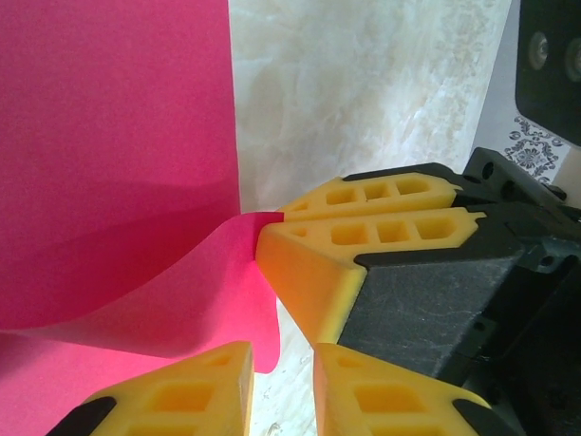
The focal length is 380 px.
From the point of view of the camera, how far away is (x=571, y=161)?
114mm

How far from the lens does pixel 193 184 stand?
113 millimetres

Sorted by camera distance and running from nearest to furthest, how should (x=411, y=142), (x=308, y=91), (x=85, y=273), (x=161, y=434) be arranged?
(x=161, y=434), (x=85, y=273), (x=308, y=91), (x=411, y=142)

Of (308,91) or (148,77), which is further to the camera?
(308,91)

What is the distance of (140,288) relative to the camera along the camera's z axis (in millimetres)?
100

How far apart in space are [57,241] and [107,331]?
0.027 m

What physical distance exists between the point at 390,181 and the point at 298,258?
0.046 m

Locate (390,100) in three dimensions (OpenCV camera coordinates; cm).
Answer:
(6.0, -7.1, 22.6)

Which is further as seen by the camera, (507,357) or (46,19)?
(507,357)

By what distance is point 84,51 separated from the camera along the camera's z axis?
77 mm

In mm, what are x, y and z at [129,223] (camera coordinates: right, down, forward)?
(-42, 2, 97)

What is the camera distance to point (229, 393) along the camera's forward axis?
65 millimetres

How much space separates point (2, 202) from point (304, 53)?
110 millimetres

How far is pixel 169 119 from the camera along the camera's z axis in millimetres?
99

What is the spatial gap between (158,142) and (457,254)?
0.080 metres

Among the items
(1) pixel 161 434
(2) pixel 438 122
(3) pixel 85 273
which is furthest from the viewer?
(2) pixel 438 122

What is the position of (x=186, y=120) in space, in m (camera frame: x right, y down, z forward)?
(-0.029, -0.027, 0.104)

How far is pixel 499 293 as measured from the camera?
0.097 metres

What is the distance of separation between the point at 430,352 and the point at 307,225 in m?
0.047

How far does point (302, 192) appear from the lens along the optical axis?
0.558ft

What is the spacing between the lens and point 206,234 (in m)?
0.123

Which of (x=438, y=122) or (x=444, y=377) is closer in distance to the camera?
(x=444, y=377)

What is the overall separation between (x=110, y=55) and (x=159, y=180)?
3.3 centimetres
